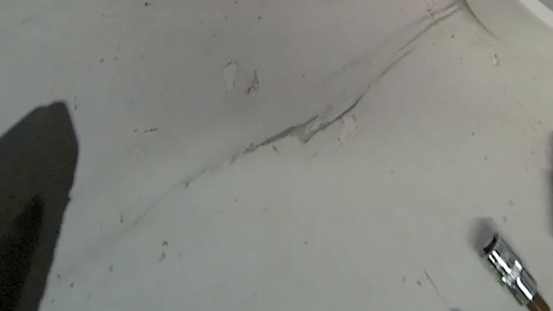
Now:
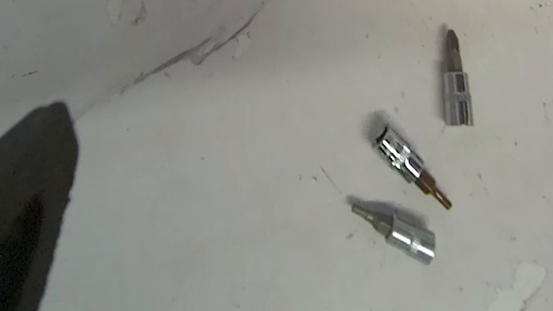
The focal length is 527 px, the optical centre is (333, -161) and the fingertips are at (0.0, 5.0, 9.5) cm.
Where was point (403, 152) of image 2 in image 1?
[514, 268]
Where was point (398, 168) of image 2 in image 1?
[508, 285]
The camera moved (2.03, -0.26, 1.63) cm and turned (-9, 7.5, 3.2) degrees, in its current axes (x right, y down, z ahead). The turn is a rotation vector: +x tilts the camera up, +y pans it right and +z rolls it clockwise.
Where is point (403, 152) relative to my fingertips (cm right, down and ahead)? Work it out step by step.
Same point in image 1: (514, 268)
Lens distortion: small
Corrected for the turn = (514, 268) rotated by (9, -7.5, -3.2) degrees = (444, 126)
Shift in x = 444 - 403 = 41 px
Pixels from centre = 444 - 333 = 111 px
Depth = (focal length * move right - pixels from centre * move ahead) / shift = (527 * 2.03 - 111 * 1.63) / 41 = (1069.81 - 180.93) / 41 = 888.88 / 41 = 21.7 cm
Right of the camera ≈ 2.9 cm
Down from the camera ≈ 12.1 cm
From the fingertips = (right, down, depth) - fingertips = (2.9, 12.1, 21.7) - (0.0, 5.0, 9.5) = (2.9, 7.1, 12.2) cm
Is that point where the fingertips would close? no
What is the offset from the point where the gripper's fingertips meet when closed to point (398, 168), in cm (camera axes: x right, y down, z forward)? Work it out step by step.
Same point in image 1: (508, 285)
Lens distortion: small
Corrected for the turn = (508, 285) rotated by (9, -7.5, -3.2) degrees = (439, 140)
Shift in x = 439 - 398 = 41 px
Pixels from centre = 439 - 333 = 106 px
Depth = (focal length * move right - pixels from centre * move ahead) / shift = (527 * 2.03 - 106 * 1.63) / 41 = (1069.81 - 172.78) / 41 = 897.03 / 41 = 21.9 cm
Right of the camera ≈ 2.7 cm
Down from the camera ≈ 12.8 cm
From the fingertips = (right, down, depth) - fingertips = (2.7, 12.8, 21.9) - (0.0, 5.0, 9.5) = (2.7, 7.8, 12.4) cm
Is that point where the fingertips would close? no
